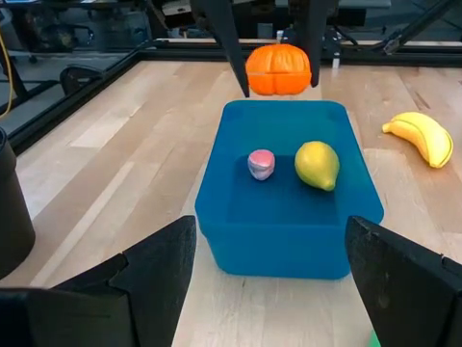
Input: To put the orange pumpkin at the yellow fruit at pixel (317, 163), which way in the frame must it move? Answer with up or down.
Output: Down
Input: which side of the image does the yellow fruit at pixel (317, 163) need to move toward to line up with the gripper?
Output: Left
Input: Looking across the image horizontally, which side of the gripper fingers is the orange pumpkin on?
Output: Right
